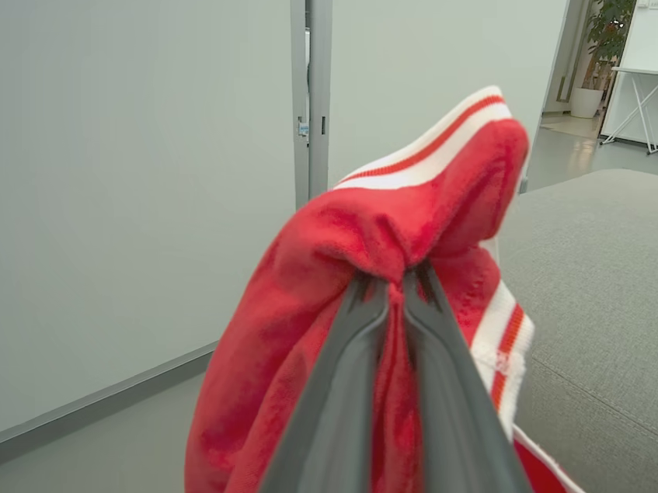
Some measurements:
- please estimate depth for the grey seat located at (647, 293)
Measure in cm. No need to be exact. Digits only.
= 44
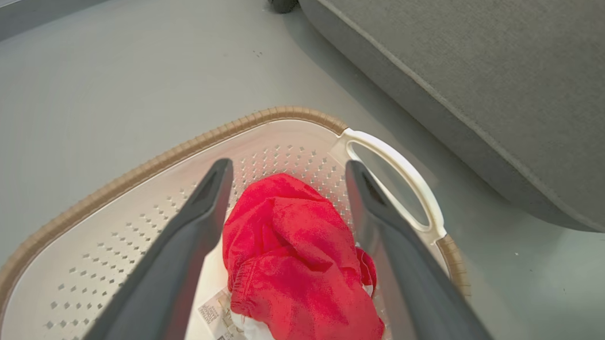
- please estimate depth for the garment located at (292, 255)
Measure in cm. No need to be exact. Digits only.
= 28
